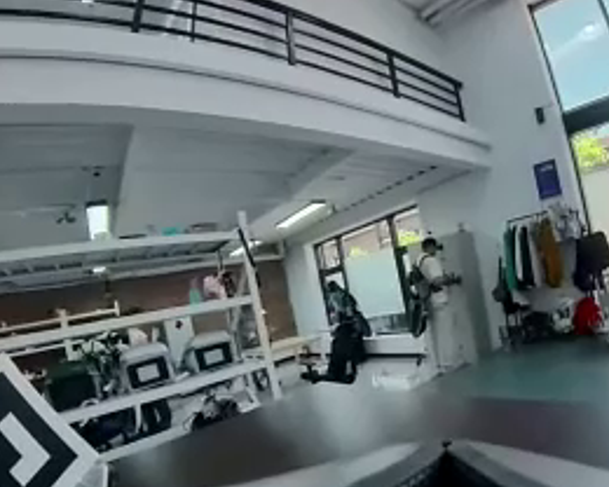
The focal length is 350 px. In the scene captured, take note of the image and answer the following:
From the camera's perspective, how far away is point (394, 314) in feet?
18.728

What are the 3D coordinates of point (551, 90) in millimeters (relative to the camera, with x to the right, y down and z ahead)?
(2665, -1879, 3199)

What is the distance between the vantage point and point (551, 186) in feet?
10.562

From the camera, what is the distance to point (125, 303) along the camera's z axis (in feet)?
20.634

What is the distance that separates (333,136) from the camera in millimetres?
2817

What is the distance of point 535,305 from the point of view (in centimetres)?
328.0

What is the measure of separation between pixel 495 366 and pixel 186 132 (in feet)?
11.620

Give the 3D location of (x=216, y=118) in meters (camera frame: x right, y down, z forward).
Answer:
(-0.587, -0.792, 2.351)

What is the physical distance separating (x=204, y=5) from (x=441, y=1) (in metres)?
3.028

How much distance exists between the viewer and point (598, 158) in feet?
9.623

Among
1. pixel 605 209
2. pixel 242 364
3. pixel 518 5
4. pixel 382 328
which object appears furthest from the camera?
pixel 382 328

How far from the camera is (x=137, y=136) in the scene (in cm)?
259.0

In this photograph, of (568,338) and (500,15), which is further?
(500,15)

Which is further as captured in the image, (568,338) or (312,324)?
(312,324)

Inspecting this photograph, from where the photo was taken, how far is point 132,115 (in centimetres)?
216.4

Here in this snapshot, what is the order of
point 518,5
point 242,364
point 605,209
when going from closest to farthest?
point 242,364
point 605,209
point 518,5

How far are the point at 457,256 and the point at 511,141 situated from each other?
1.576 m

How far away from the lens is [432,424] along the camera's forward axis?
2.162 ft

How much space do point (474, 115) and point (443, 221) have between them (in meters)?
1.481

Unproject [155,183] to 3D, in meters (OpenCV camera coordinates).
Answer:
(-1.531, -0.602, 3.785)

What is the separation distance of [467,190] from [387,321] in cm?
272.9

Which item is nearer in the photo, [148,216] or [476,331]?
[476,331]

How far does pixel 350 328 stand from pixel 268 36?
9.275 feet
